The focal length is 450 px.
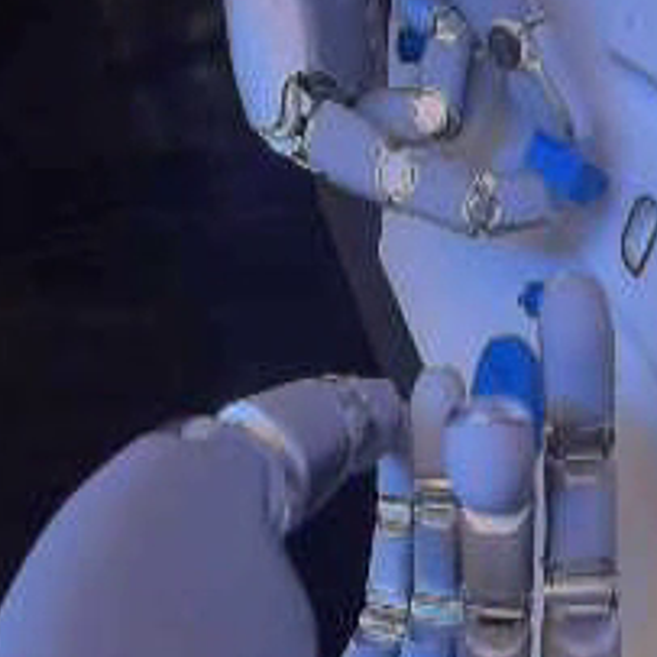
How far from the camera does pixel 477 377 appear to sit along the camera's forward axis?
250 mm

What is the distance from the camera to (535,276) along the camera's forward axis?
0.709 ft

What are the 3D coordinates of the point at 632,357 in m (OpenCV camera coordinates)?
(0.118, 0.001, 0.149)

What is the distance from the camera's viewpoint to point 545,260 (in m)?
0.207

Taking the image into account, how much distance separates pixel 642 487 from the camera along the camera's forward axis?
0.474ft

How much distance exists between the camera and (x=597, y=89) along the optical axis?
0.525 ft

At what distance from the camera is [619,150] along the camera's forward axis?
0.495 feet

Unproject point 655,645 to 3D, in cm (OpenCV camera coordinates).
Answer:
(13.6, 8.9, 12.7)

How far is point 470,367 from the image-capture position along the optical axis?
0.291 metres

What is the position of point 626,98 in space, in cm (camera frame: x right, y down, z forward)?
(11.2, -7.8, 14.5)

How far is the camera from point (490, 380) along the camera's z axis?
241 millimetres

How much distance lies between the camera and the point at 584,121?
0.558 ft
